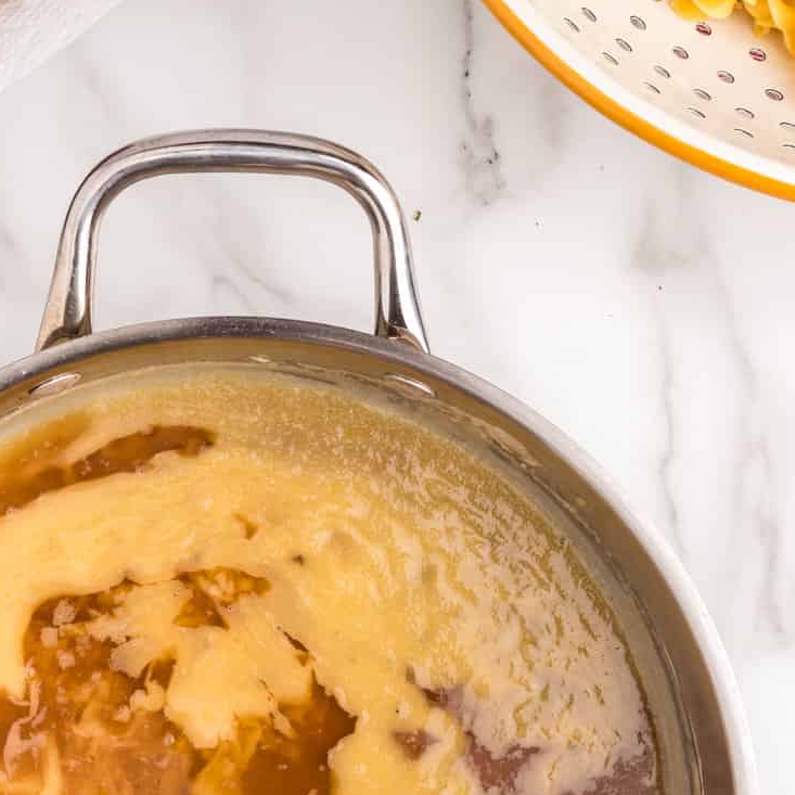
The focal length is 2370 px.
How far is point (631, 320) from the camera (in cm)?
68.7
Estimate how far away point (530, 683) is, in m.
0.648
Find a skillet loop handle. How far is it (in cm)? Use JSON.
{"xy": [235, 157], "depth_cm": 59.3}
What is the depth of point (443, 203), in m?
0.686
